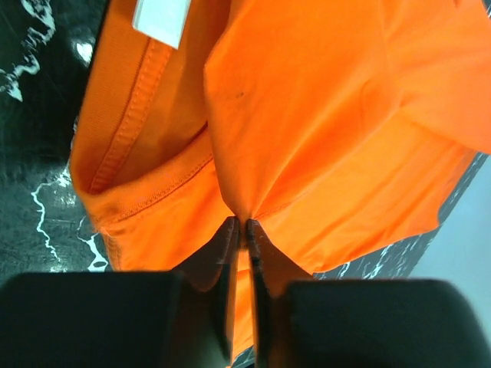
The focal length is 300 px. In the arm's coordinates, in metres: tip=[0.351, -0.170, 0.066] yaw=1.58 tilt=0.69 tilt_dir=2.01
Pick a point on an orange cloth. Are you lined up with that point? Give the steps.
Orange cloth: pixel (321, 119)
Spot straight below the gripper: (242, 225)
Offset right in the picture ≈ 0.088 m
Offset up in the picture ≈ 0.025 m
Picture right, in the arm's axes = (cos(yaw), sin(yaw)) = (cos(1.58), sin(1.58)) = (-0.009, 1.000)
Picture up, in the arm's axes = (-sin(yaw), cos(yaw)) = (-1.000, -0.009)
Move = offset right × picture right + offset up × picture up = 0.088 × (-0.009, 1.000) + 0.025 × (-1.000, -0.009) = (-0.026, 0.088) m
Target = tip + move = (0.351, -0.170) + (-0.026, 0.088) = (0.325, -0.082) m
Distance to move = √((-0.026)² + 0.088²) = 0.092 m
Lined up (within 0.02 m)? 0.092 ≥ 0.02, so no
